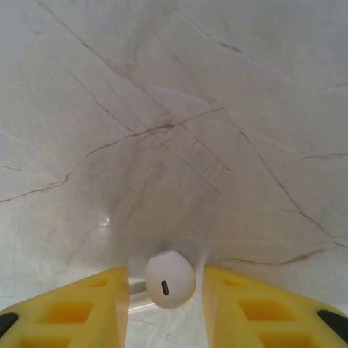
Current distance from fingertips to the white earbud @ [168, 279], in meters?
0.007
